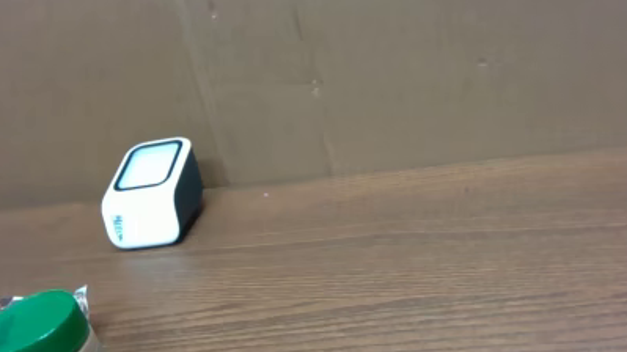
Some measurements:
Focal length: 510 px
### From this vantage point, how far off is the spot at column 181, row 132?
around 691 millimeters

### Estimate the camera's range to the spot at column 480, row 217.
around 490 millimeters

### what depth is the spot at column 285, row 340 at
around 386 millimeters

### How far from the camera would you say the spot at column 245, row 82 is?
around 638 millimeters

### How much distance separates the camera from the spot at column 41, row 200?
around 810 millimeters

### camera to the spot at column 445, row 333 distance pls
around 356 millimeters

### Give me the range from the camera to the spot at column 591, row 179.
around 508 millimeters

